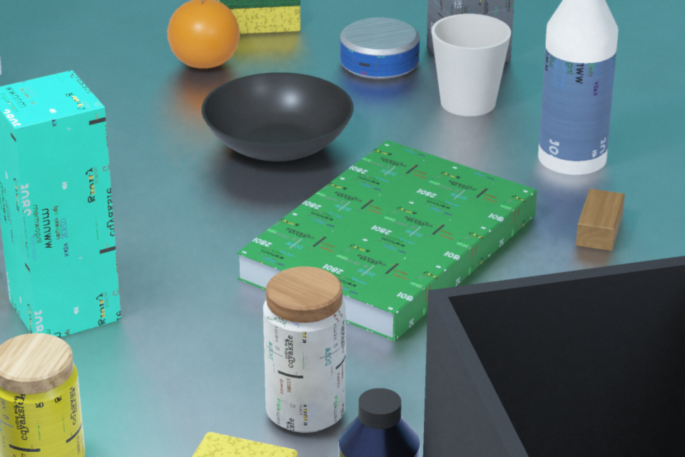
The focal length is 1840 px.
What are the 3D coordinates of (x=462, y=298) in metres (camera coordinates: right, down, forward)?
(0.079, 0.047, 1.222)

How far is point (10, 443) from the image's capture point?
1.37 meters

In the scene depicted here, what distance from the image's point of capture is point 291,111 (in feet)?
6.13

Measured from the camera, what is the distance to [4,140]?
147.3cm

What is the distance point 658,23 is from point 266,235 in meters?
0.65

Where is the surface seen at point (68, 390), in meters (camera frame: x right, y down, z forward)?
(-0.203, 0.120, 1.360)

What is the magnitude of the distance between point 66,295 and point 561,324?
0.47 metres

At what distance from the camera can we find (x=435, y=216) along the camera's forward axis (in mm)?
1665

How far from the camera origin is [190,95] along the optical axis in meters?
1.92

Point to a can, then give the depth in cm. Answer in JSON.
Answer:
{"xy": [379, 48], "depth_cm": 193.4}

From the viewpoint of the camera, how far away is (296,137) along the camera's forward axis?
183.7cm

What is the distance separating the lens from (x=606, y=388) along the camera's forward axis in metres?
1.29

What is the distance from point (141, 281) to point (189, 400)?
0.18 metres

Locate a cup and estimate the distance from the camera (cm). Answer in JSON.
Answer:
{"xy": [469, 61], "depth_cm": 183.8}

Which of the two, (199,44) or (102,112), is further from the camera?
(199,44)

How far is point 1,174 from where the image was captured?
1512 millimetres

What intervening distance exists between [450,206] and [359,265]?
128 millimetres

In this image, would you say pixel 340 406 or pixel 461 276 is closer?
pixel 340 406

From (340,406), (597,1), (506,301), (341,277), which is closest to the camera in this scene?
(506,301)
